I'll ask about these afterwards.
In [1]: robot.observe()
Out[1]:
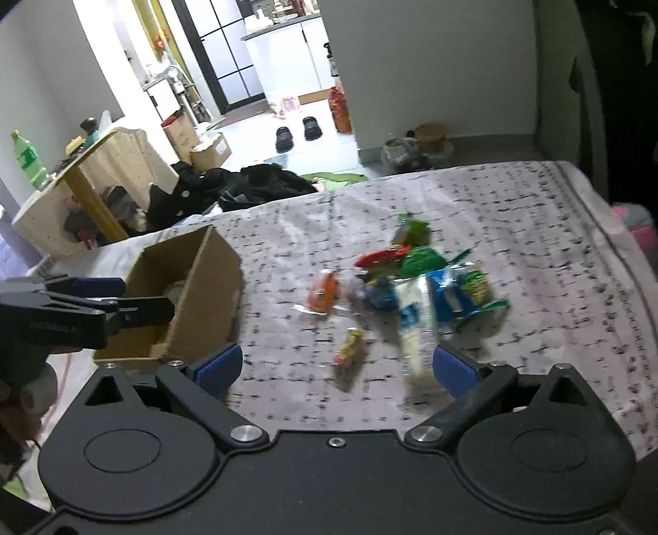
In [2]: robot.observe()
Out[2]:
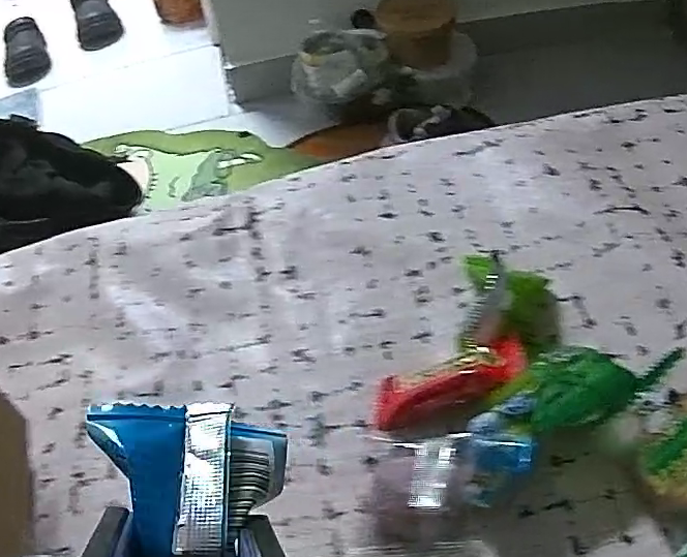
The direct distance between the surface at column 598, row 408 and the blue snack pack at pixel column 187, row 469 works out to 22.1 cm.
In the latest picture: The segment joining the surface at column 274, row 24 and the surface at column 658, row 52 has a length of 74.2 cm.
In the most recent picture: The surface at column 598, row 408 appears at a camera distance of 30.7 cm.
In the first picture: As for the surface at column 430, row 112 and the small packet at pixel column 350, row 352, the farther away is the surface at column 430, row 112.
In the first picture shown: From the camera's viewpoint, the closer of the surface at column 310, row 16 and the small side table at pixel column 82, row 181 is the small side table at pixel column 82, row 181.
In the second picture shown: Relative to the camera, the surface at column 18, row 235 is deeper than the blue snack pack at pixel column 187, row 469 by 87.1 cm.
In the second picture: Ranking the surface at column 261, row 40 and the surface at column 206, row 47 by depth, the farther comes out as the surface at column 206, row 47.
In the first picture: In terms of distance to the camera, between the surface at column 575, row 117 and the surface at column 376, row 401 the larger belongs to the surface at column 575, row 117.
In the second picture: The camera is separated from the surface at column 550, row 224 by 42.1 cm.
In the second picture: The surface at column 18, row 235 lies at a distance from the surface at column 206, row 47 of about 77.2 cm.
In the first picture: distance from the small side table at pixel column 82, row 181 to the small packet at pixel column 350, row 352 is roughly 110.4 cm
